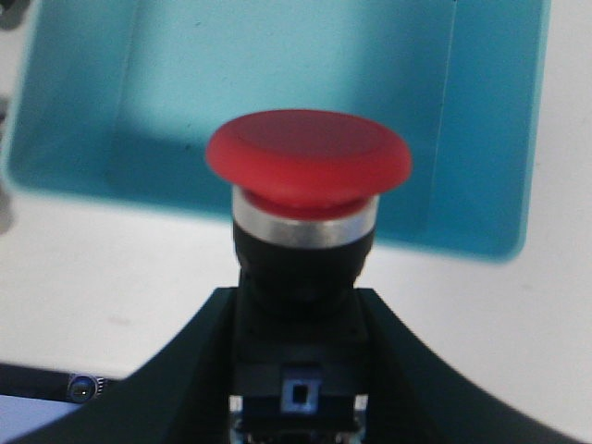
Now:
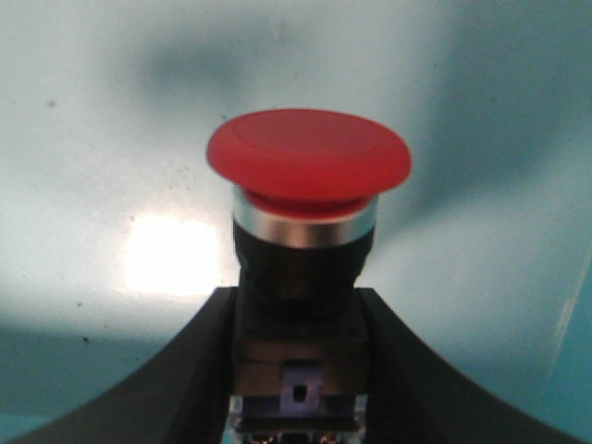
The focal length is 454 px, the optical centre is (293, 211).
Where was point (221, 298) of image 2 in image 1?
on the gripper
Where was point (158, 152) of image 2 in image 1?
[239, 57]
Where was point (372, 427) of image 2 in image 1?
on the gripper
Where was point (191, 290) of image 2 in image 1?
hidden
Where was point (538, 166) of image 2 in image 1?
[418, 75]
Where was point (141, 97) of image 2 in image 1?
[236, 31]
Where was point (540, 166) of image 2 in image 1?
[419, 75]
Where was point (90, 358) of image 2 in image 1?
[184, 169]
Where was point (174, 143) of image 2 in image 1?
[247, 53]
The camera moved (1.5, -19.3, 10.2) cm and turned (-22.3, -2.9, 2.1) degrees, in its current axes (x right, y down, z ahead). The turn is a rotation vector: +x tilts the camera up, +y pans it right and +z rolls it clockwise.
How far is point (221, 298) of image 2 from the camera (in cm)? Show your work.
In image 1: it moves with the camera, so can't triangulate
Estimated depth ~ 10.4 cm
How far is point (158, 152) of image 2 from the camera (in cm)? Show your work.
In image 1: (239, 57)
Lens distortion: small
With the camera's turn undone = (239, 57) rotated by (22.3, 2.9, -2.1) degrees = (241, -180)
Disparity in y = -180 - 152 = -332 px
Pixels from centre = -180 - 211 = -391 px
Depth = (focal length * move down - pixels from centre * move ahead) / disparity = (454 * (-19.3) - (-391) * 10.2) / (-332) = (-8762.2 - (-3988.2)) / (-332) = -4774 / (-332) = 14.4 cm
